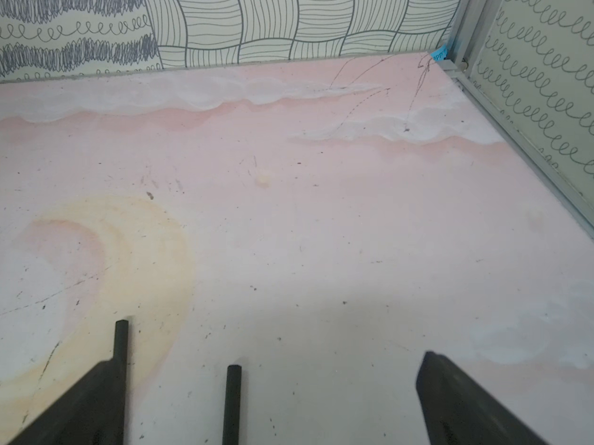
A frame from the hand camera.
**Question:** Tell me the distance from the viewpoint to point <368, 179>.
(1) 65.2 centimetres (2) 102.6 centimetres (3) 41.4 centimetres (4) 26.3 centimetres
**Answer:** 4

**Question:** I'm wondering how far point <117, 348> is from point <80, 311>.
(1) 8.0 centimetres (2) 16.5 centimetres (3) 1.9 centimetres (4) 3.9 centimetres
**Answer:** 4

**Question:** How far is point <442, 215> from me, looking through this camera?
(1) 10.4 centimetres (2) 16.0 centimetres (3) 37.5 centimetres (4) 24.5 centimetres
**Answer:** 4

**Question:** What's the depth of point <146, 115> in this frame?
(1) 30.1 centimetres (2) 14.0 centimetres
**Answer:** 1

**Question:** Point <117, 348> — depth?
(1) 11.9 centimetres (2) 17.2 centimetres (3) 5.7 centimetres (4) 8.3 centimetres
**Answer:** 2

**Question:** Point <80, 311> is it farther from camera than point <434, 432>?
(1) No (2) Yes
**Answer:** 2

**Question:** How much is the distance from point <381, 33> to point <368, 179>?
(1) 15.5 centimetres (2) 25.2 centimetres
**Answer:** 2

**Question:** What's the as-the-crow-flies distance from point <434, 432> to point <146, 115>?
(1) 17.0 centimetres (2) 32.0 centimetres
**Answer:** 2

